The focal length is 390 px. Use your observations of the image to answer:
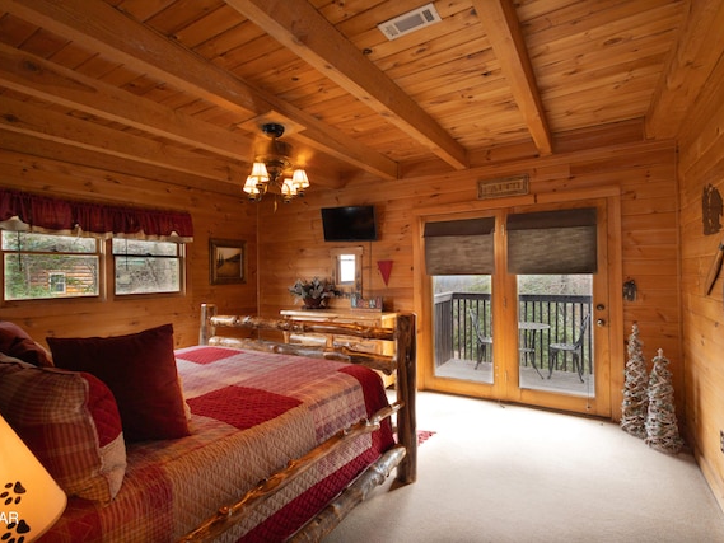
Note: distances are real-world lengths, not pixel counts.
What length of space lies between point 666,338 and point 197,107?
4.08 meters

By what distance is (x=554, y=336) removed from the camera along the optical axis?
3.75 m

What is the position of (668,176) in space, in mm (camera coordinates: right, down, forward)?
(2497, -776, 3136)

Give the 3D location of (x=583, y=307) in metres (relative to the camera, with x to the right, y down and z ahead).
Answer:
(2.05, 0.33, 3.58)

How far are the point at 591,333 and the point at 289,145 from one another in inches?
124

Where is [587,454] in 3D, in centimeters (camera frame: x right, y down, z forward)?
(163, 132, 279)

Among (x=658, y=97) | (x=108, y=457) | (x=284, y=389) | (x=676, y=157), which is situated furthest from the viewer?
(x=676, y=157)

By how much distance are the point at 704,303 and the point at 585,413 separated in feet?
4.95

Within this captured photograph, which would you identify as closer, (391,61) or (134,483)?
(134,483)

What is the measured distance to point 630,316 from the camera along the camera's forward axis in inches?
130

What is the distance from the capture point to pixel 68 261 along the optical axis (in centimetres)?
381

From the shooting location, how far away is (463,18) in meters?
1.86

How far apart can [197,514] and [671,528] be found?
2.32 metres

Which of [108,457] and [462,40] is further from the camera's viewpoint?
[462,40]

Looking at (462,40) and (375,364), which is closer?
(462,40)

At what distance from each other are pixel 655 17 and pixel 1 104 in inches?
152

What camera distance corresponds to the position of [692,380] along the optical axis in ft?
9.24

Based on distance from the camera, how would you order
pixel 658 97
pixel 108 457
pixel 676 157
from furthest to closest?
pixel 676 157
pixel 658 97
pixel 108 457

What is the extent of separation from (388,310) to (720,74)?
3302 mm

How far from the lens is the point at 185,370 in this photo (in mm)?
2436

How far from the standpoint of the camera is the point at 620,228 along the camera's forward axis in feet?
10.9

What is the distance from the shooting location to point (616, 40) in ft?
6.70

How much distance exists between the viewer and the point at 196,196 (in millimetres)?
4839
